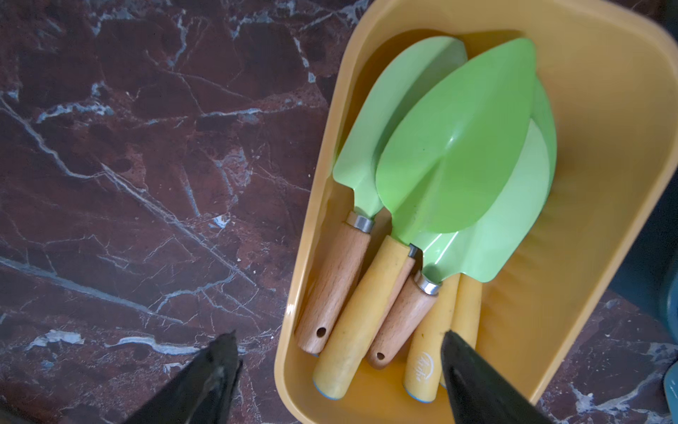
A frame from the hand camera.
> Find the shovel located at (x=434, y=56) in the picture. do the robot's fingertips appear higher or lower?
In the picture, the robot's fingertips appear lower than the shovel located at (x=434, y=56).
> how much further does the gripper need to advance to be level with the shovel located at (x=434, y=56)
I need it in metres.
0.080 m or so.
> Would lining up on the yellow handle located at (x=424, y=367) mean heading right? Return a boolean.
True
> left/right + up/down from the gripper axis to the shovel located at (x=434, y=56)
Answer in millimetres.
To center the shovel located at (x=434, y=56) on the tool axis, the gripper moves 50 mm to the right and 99 mm up.
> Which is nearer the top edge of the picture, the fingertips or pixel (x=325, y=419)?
The fingertips are nearer the top of the picture than pixel (x=325, y=419).
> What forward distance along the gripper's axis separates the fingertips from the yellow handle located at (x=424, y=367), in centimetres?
4.2 cm.
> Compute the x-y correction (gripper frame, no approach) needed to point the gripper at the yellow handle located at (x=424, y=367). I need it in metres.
It's 0.062 m to the right and 0.082 m down in the gripper's frame.
